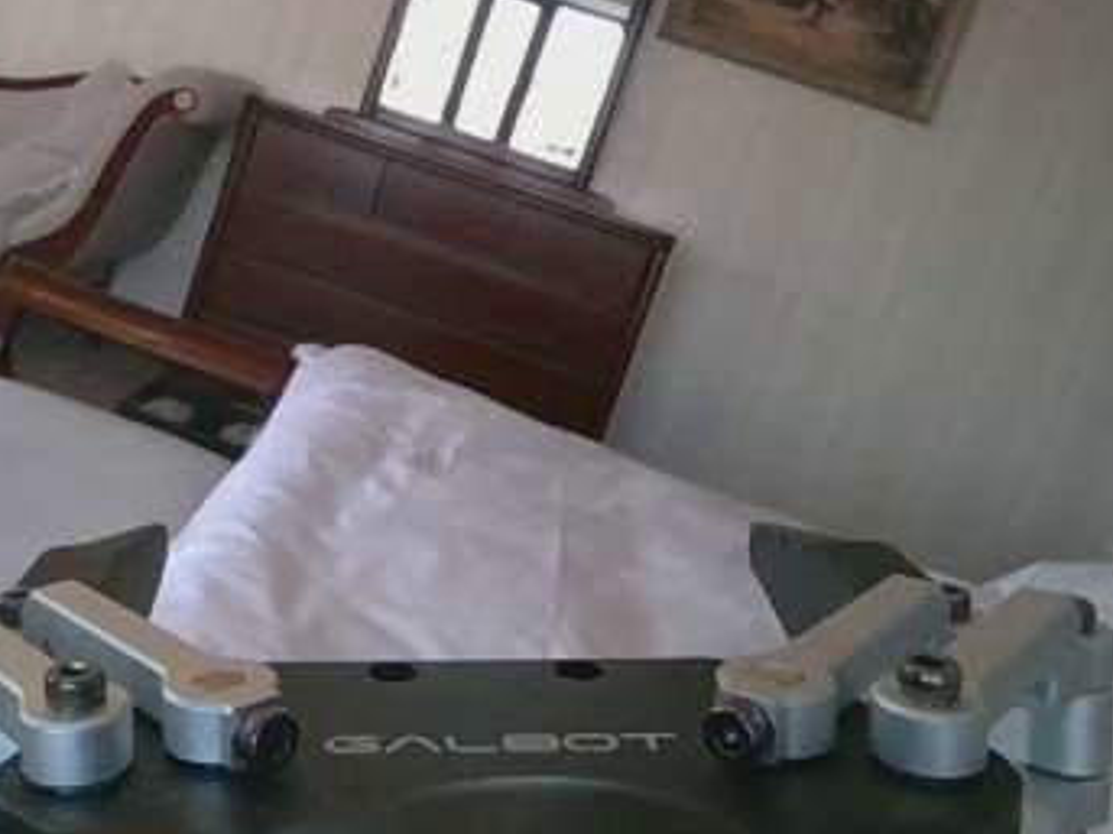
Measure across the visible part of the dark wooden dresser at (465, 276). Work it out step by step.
Actual size ≈ 112.4 cm
Endpoints: (221, 201), (640, 330)
Size in pixels = √((640 - 221)² + (330 - 201)²) = 438 px
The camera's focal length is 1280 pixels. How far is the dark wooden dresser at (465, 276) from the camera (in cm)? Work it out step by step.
Depth = focal length · actual size / size in pixels = 1280 · 112.4 / 438 = 328.5 cm
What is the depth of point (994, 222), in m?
3.576
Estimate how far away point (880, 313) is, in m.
3.633
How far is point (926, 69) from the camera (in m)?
3.557
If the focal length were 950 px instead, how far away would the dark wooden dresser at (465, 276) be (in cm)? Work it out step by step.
Depth = focal length · actual size / size in pixels = 950 · 112.4 / 438 = 243.8 cm
